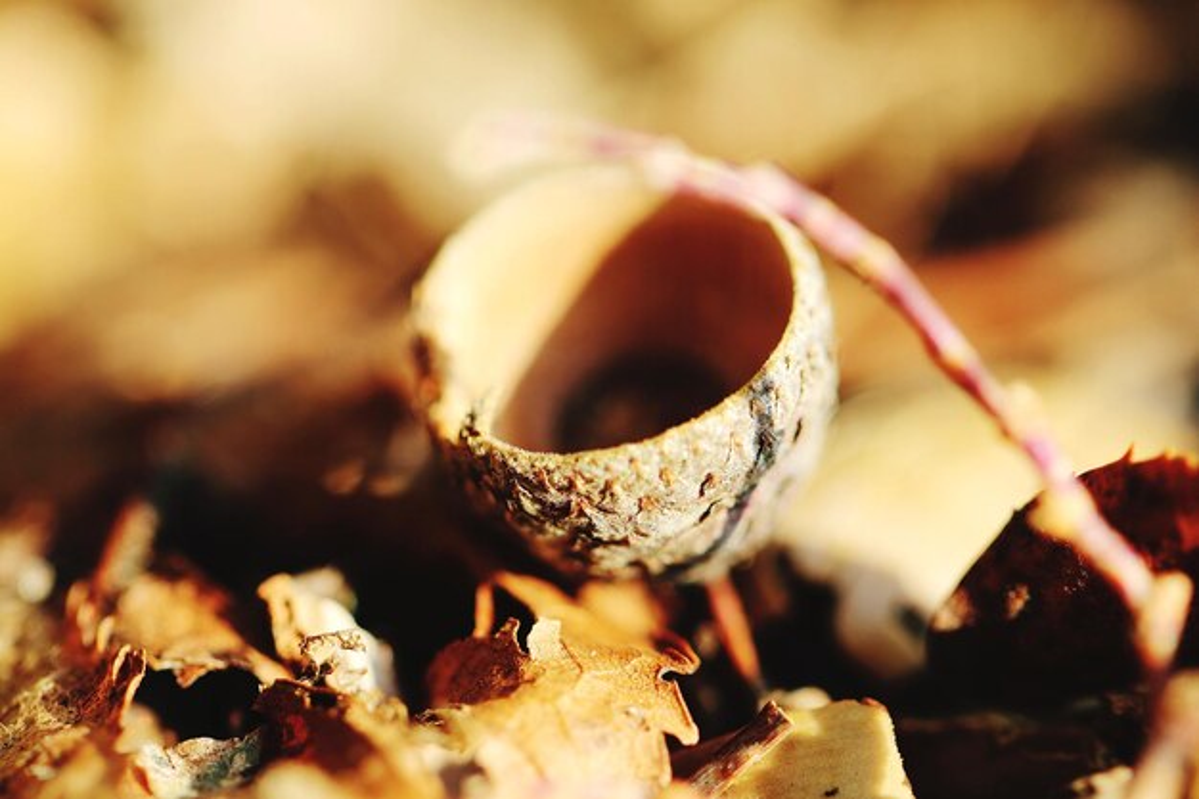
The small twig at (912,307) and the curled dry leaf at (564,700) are 20 millimeters apart.
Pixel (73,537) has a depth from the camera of 63 millimeters.
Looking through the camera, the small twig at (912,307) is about 55 millimeters away.
